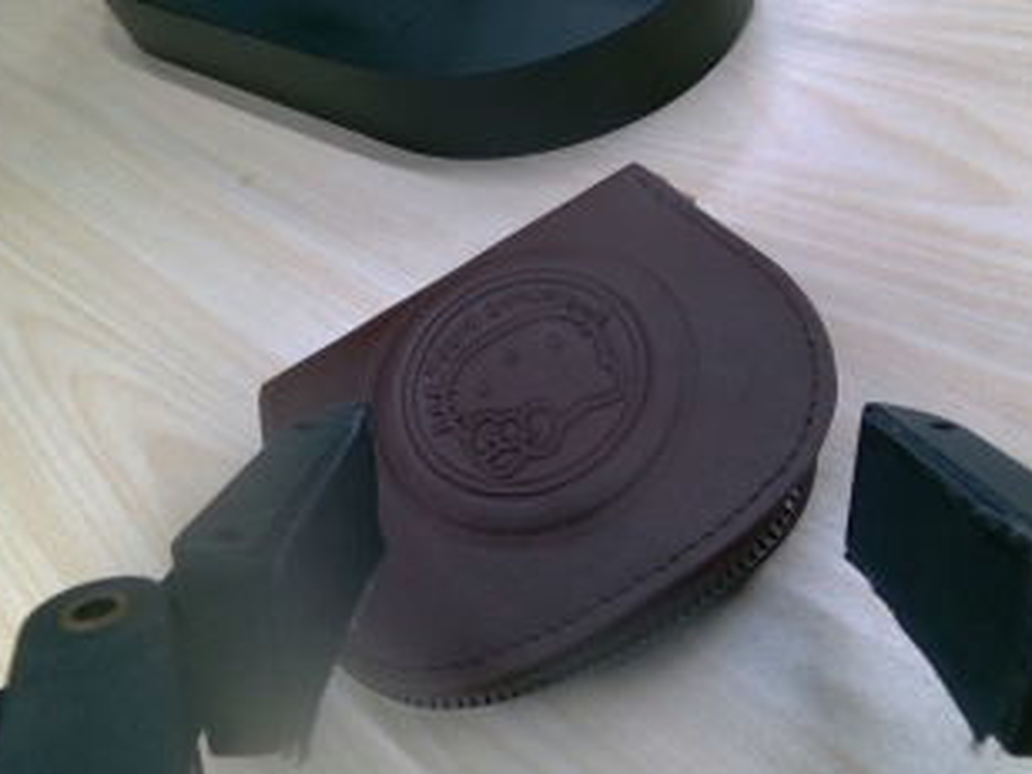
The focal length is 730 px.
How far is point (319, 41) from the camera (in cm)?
22.1
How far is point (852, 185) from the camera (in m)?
0.19
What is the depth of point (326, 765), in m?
0.14
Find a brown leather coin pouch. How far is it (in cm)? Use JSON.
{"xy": [594, 383], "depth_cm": 13.5}
